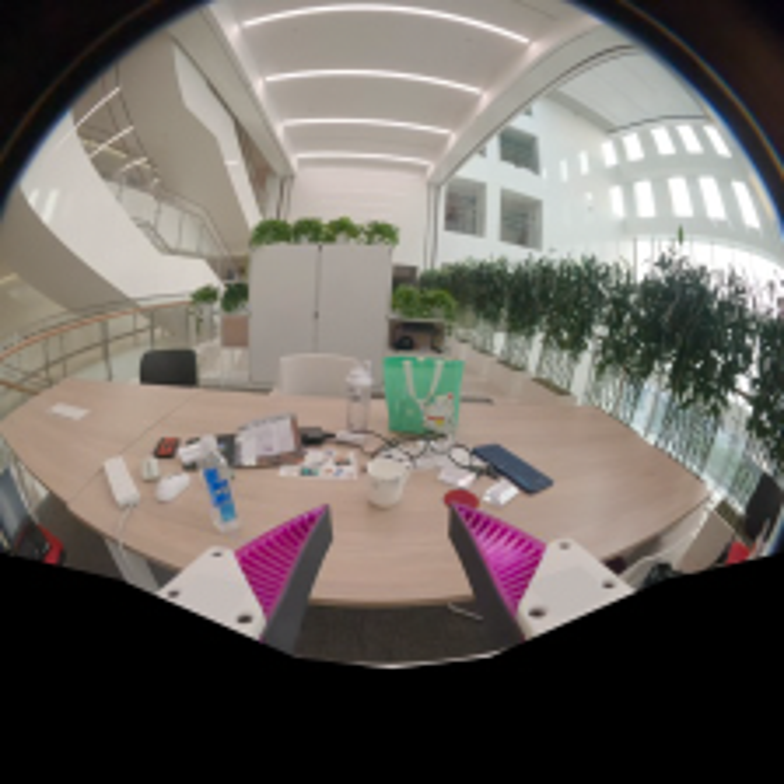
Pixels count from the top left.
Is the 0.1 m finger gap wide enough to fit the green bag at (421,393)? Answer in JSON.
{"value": false}
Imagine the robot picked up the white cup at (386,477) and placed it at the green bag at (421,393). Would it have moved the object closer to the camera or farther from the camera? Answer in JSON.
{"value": "farther"}
